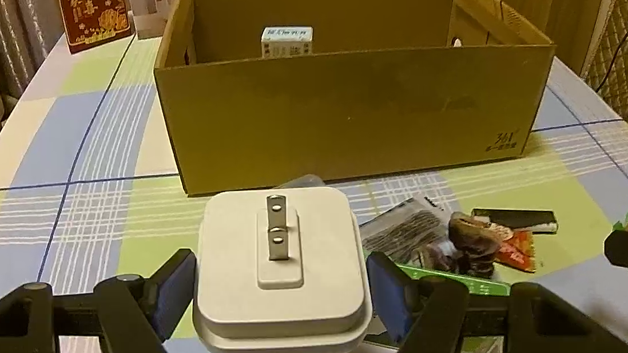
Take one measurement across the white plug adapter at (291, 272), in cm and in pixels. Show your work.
Actual size ≈ 5.4 cm
Edge pixels: (196, 277), (364, 269)
Size in the image = √((364 - 196)² + (277 - 269)²) = 168 px
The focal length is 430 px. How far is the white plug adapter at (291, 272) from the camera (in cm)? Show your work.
Depth = focal length × actual size / size in the image = 430 × 5.4 / 168 = 13.8 cm
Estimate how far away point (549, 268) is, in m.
0.290
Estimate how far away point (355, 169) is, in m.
0.375
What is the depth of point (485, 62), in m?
0.313
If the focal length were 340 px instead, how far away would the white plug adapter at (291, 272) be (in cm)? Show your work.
Depth = focal length × actual size / size in the image = 340 × 5.4 / 168 = 10.9 cm
